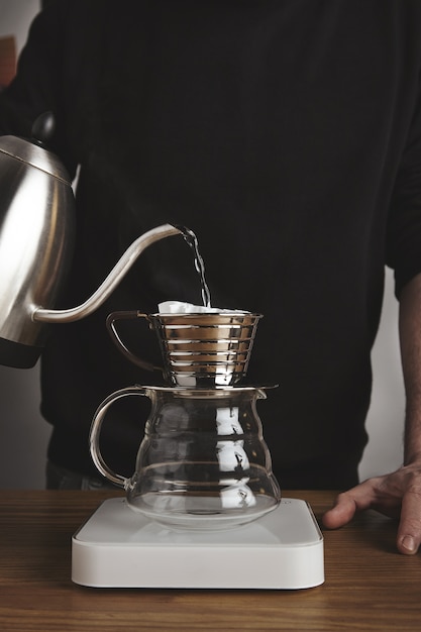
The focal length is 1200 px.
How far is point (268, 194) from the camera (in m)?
1.37
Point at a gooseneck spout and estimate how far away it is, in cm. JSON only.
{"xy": [108, 281], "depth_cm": 96.0}
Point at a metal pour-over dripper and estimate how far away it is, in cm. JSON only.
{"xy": [196, 344], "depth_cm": 90.2}
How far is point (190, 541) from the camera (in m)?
0.87
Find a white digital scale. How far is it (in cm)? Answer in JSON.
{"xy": [199, 552], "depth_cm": 86.2}
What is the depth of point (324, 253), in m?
1.38
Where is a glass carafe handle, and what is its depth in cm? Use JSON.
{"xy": [98, 430], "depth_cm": 93.5}
